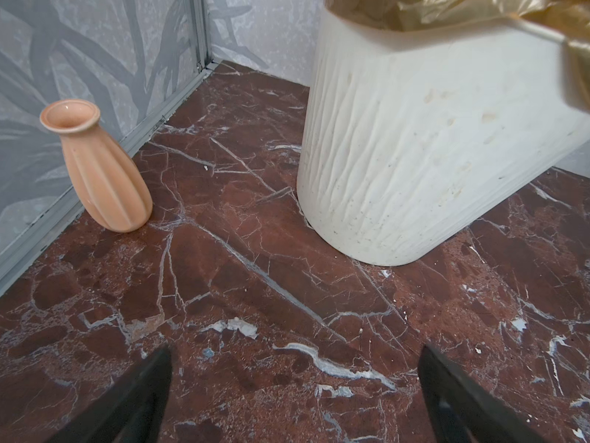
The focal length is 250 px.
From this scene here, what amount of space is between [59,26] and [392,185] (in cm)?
41.3

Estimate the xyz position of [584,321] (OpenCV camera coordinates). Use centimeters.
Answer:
(38.0, 12.3, 32.7)

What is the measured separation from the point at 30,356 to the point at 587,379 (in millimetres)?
569

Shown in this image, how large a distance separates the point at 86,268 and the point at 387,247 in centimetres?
32.1

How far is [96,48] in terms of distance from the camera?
0.340 metres

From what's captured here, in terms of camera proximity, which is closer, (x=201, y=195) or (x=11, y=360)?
(x=11, y=360)

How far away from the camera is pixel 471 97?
141 millimetres

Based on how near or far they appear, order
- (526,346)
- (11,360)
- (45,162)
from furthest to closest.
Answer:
(45,162) → (526,346) → (11,360)

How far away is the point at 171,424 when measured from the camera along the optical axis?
20.3cm

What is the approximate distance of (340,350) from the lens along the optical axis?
0.256m

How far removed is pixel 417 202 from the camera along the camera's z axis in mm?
211

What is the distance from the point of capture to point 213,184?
0.343 meters

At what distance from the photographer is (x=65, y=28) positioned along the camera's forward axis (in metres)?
0.296

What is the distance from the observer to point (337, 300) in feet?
0.934

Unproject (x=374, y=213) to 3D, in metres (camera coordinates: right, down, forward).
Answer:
(0.078, -0.007, 0.241)

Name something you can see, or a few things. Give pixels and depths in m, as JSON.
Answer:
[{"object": "bin", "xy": [419, 153], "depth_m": 0.178}]

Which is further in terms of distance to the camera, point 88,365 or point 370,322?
point 370,322

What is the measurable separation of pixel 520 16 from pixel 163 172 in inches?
14.26
